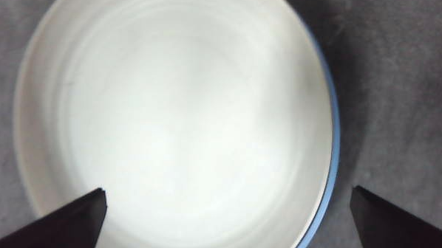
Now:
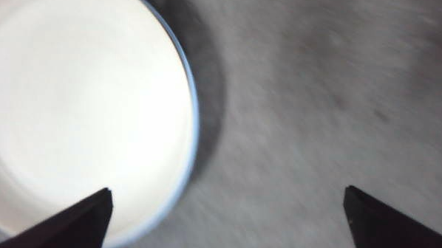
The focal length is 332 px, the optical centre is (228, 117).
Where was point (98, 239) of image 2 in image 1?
on the gripper
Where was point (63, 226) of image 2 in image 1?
on the gripper
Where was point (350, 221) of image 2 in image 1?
on the gripper
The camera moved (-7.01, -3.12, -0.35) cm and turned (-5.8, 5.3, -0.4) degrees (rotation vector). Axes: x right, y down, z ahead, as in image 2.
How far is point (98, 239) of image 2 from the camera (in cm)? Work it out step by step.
Match in image 1: it moves with the camera, so can't triangulate
Depth by eye ≈ 11.2 cm
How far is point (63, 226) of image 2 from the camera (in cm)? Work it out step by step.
Match in image 1: it moves with the camera, so can't triangulate
Depth by eye ≈ 9.3 cm
